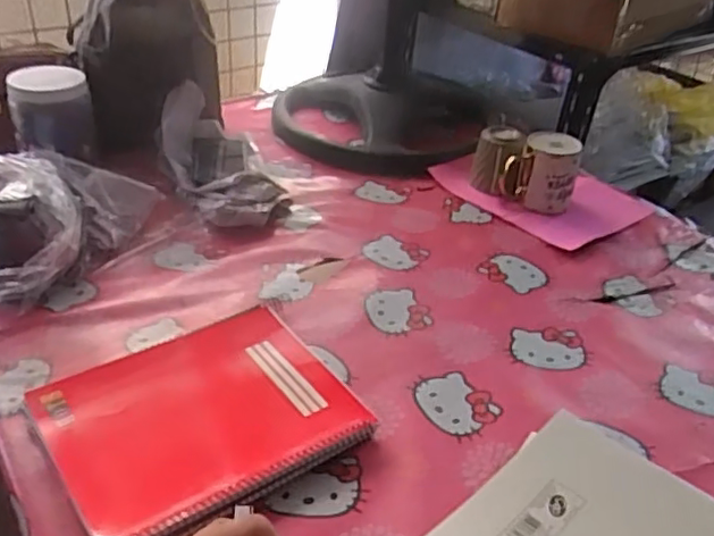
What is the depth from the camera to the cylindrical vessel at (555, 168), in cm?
101.4
